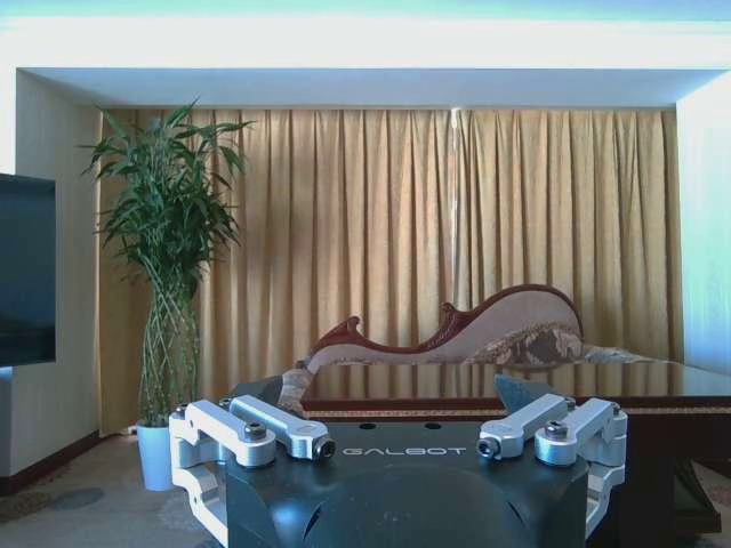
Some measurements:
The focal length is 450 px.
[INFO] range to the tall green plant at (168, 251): 241.8 cm
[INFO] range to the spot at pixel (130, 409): 320.2 cm
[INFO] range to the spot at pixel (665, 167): 326.0 cm
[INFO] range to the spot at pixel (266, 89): 275.2 cm
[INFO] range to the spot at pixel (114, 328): 314.4 cm
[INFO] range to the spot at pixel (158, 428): 235.0 cm
